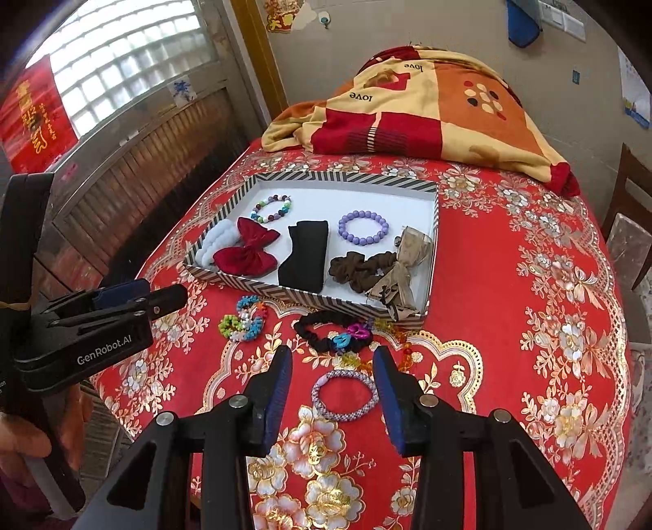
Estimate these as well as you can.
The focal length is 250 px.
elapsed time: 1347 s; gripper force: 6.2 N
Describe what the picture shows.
Black gripper jaws reach over a table with a red floral cloth, where a shallow tray holds bows, hair ties and beaded bracelets, more bracelets lie on the cloth, and a patterned blanket is bunched at the far end.
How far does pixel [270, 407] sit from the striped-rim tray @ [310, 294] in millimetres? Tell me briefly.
Best guess: 179 mm.
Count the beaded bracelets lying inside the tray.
There are two beaded bracelets inside the tray.
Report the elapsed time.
The elapsed time is 1347 s.
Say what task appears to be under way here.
Hair ties and beaded bracelets seem to be getting sorted between the tray and the tabletop.
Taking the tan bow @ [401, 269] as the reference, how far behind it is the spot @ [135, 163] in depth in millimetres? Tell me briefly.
156 mm behind.
